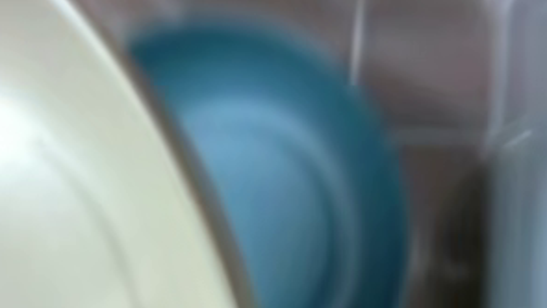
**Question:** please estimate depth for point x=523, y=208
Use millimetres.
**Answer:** 273mm, roughly.

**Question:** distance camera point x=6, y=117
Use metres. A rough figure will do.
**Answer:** Close to 0.14m.

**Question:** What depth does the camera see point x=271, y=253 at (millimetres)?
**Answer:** 295mm, roughly.

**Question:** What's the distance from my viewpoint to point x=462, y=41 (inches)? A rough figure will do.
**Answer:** Point x=462, y=41 sits about 11in away.

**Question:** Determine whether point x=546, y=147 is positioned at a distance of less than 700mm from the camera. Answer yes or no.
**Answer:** Yes

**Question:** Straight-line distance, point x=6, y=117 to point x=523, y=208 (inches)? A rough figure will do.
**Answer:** That's roughly 9in.

